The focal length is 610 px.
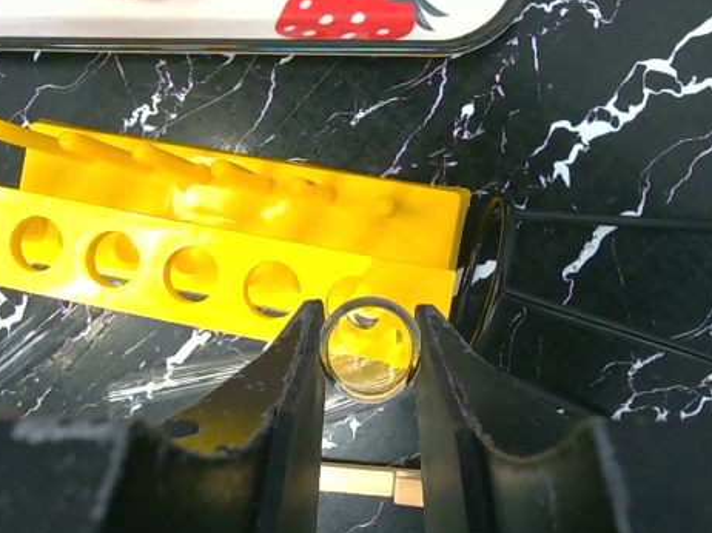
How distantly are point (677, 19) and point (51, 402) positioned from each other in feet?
1.270

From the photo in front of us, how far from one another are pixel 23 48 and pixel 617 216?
31.8cm

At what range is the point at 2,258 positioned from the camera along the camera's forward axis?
240mm

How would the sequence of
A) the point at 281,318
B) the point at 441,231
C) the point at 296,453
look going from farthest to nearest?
the point at 441,231 → the point at 281,318 → the point at 296,453

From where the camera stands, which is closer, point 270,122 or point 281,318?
point 281,318

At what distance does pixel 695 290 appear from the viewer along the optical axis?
29.5 cm

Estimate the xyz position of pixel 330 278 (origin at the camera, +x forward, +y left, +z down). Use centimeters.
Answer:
(22.6, 0.9, 0.4)

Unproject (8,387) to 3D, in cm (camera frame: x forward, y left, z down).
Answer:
(34.1, 19.2, 6.7)

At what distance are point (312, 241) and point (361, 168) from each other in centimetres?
4.9

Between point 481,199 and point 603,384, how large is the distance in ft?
0.366

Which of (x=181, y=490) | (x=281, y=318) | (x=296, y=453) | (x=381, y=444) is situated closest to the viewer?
(x=181, y=490)

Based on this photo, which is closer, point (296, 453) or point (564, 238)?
point (296, 453)

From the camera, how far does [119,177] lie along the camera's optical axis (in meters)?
0.307

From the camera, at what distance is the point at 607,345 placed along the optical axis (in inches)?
11.85

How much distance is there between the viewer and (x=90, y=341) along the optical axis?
334 mm

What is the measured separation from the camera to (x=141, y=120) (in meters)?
0.326

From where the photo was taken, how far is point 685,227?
0.960ft

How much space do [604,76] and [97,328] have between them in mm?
298

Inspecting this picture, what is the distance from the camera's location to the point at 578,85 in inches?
11.72

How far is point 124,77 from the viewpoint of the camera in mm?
326

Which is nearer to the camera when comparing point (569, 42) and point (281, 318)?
point (281, 318)

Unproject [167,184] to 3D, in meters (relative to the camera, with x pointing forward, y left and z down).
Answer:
(0.303, 0.094, -0.041)

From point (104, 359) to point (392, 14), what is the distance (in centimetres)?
23.9
